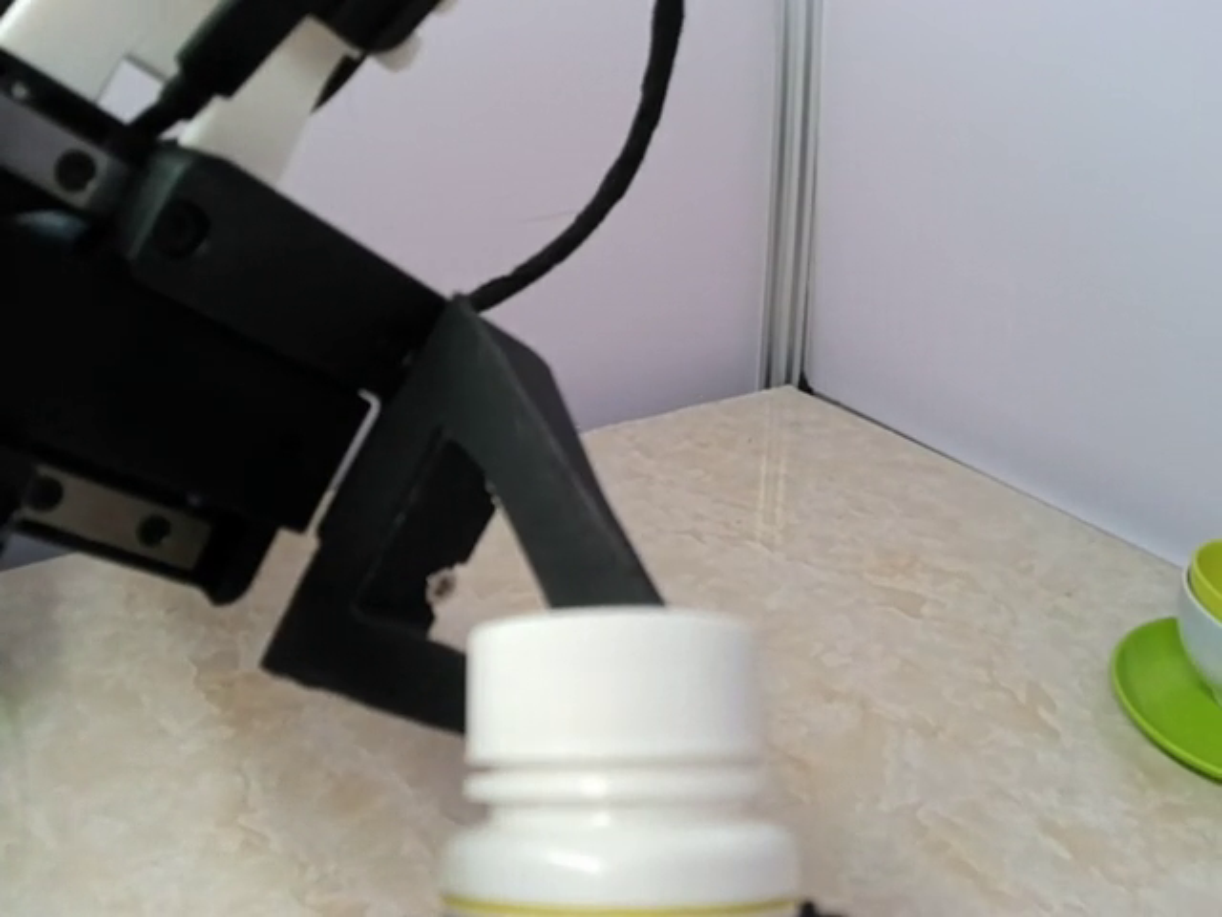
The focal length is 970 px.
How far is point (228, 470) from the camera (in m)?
0.15
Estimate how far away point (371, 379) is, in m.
0.15
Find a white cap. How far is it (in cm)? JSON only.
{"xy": [569, 686], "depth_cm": 7.9}
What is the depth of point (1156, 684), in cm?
47.9
